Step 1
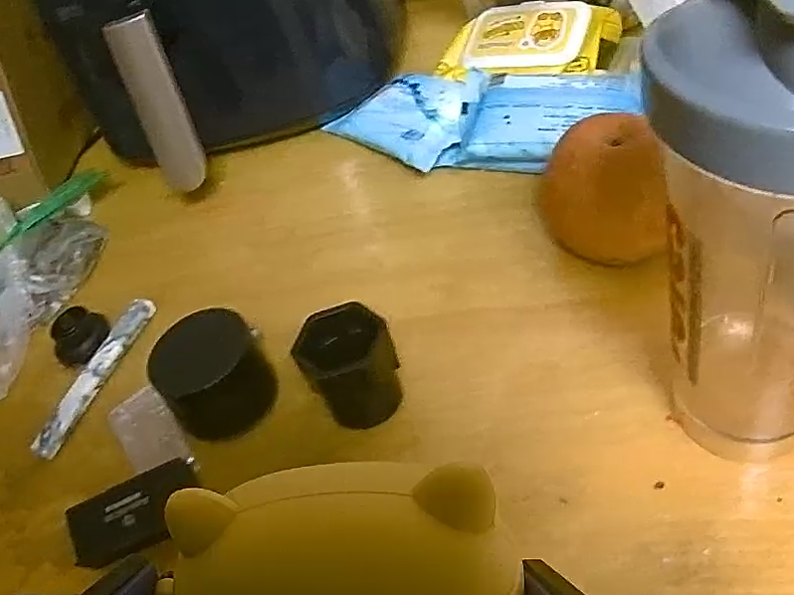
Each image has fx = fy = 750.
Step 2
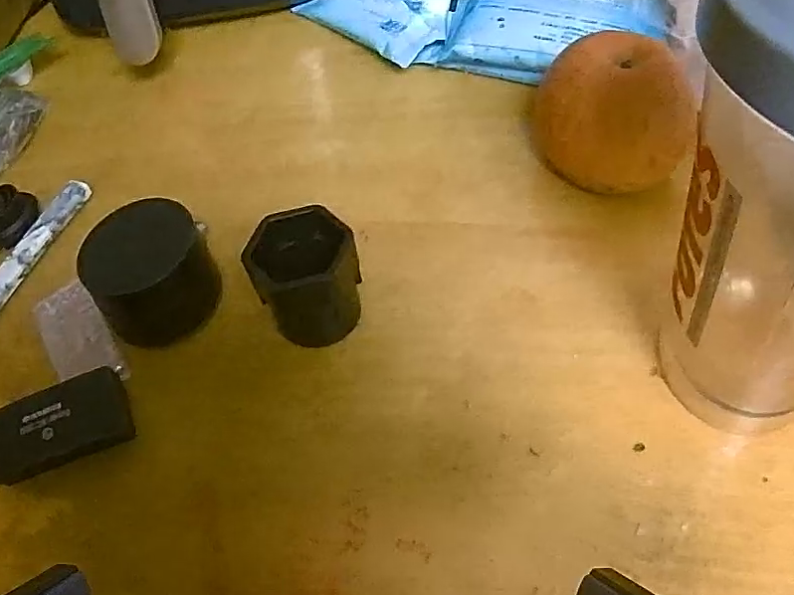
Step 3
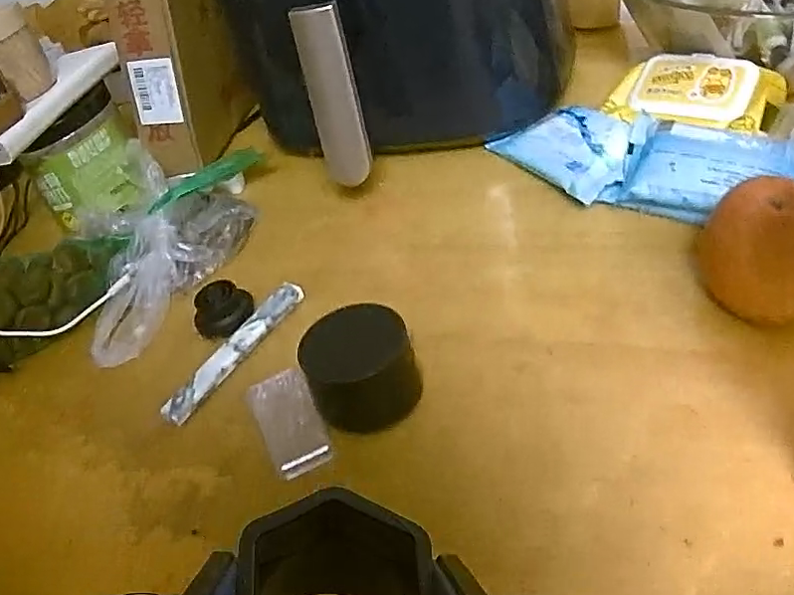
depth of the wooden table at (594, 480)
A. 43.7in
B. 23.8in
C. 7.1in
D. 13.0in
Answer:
D
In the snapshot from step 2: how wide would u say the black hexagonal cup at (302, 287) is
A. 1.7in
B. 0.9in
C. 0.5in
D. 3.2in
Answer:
A
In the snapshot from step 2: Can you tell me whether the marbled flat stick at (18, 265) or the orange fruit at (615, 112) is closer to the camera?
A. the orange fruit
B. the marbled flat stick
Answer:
A
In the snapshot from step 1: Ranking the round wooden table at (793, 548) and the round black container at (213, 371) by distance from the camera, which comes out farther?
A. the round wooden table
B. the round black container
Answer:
B
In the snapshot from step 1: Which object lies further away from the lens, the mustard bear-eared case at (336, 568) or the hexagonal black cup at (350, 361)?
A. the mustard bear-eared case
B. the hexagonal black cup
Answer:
B
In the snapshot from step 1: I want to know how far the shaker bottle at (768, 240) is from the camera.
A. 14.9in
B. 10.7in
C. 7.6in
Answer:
C
